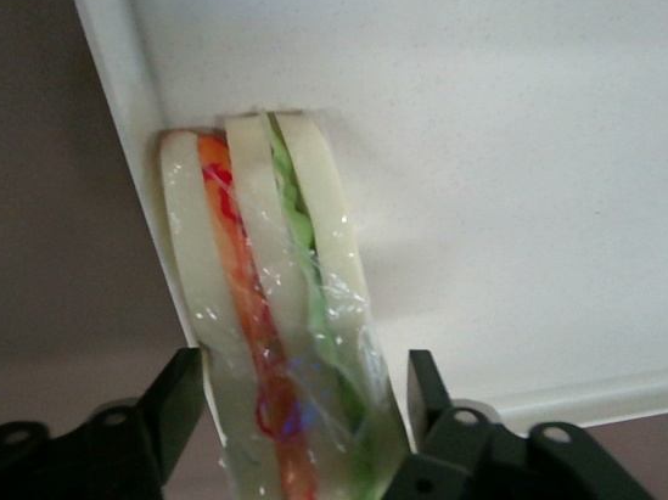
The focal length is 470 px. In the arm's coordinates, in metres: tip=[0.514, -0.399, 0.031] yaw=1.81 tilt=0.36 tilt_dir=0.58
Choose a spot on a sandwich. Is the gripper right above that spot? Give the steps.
Sandwich: at (273, 318)
Where the gripper would land: (302, 307)
Offset right in the image ≈ -0.009 m
Offset up in the image ≈ 0.037 m (as if seen from straight overhead; perspective puts the point's pixel below the landing spot)
Image right, in the arm's axes = (cos(yaw), sin(yaw)) = (cos(1.81), sin(1.81)) = (-0.237, 0.972)
Image up, in the arm's axes = (-sin(yaw), cos(yaw)) = (-0.972, -0.237)
Move = offset right × image right + offset up × image up = -0.009 × (-0.237, 0.972) + 0.037 × (-0.972, -0.237) = (-0.034, -0.018) m
Target = tip + move = (0.514, -0.399) + (-0.034, -0.018) = (0.480, -0.417) m
Distance to move = √((-0.034)² + (-0.018)²) = 0.038 m
Lined up (within 0.02 m)? 0.038 ≥ 0.02, so no
